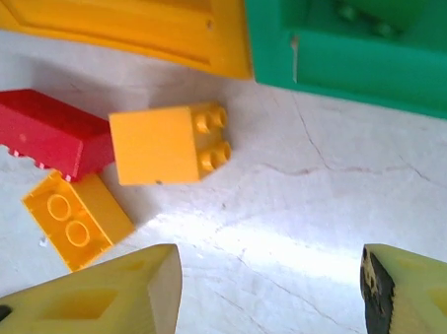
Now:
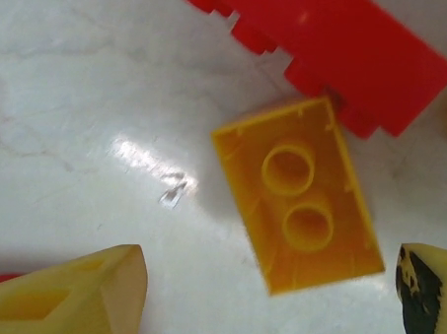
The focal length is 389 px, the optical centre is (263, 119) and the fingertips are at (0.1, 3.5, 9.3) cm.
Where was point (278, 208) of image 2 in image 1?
[62, 227]
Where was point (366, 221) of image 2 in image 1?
[95, 222]
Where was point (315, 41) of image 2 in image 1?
[32, 146]
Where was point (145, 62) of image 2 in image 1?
[9, 170]
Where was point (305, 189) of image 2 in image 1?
[69, 214]
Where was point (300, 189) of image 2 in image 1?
[67, 215]
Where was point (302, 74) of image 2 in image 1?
[38, 161]
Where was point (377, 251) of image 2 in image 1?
[104, 236]
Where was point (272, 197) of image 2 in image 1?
[58, 222]
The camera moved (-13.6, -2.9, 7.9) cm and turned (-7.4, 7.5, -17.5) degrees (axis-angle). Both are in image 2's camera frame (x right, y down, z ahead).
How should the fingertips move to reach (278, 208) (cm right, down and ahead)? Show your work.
Same point in image 1: (62, 227)
Lens distortion: small
Without the rotation = (62, 227) rotated by (7.4, -7.5, 17.5) degrees = (-20, 105)
Disparity in x = -20 - 278 = -298 px
Pixels from centre = -20 - 263 = -283 px
Depth = (focal length × move right - pixels from centre × move ahead) / disparity = (389 × (-13.6) - (-283) × 7.9) / (-298) = (-5290.4 - (-2235.7)) / (-298) = -3054.7 / (-298) = 10.3 cm
Right of the camera = (x - centre x) × depth / focal length = (278 - 263) × 10.3 / 389 = 0.4 cm
Down from the camera = (y - centre y) × depth / focal length = (208 - 119) × 10.3 / 389 = 2.4 cm
Offset = (right, down, depth) - fingertips = (0.4, 2.4, 10.3) - (0.1, 3.5, 9.3) = (0.3, -1.1, 1.0) cm
If I closed now, would that point be between the fingertips? maybe
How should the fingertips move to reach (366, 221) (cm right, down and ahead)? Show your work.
Same point in image 1: (95, 222)
Lens distortion: small
Without the rotation = (95, 222) rotated by (7.4, -7.5, 17.5) degrees = (17, 110)
Disparity in x = 17 - 366 = -349 px
Pixels from centre = 17 - 263 = -246 px
Depth = (focal length × move right - pixels from centre × move ahead) / disparity = (389 × (-13.6) - (-246) × 7.9) / (-349) = (-5290.4 - (-1943.4)) / (-349) = -3347 / (-349) = 9.6 cm
Right of the camera = (x - centre x) × depth / focal length = (366 - 263) × 9.6 / 389 = 2.5 cm
Down from the camera = (y - centre y) × depth / focal length = (221 - 119) × 9.6 / 389 = 2.5 cm
Offset = (right, down, depth) - fingertips = (2.5, 2.5, 9.6) - (0.1, 3.5, 9.3) = (2.4, -1.0, 0.3) cm
If I closed now, would that point be between the fingertips? maybe
